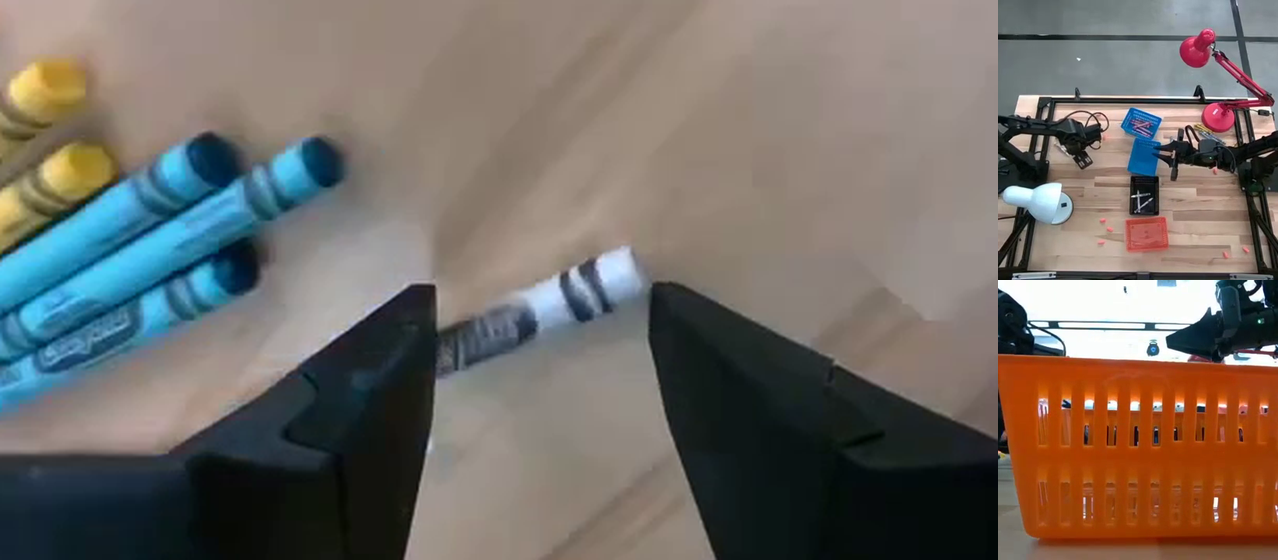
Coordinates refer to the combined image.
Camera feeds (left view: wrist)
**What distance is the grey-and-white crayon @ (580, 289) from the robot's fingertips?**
approx. 0.007 m

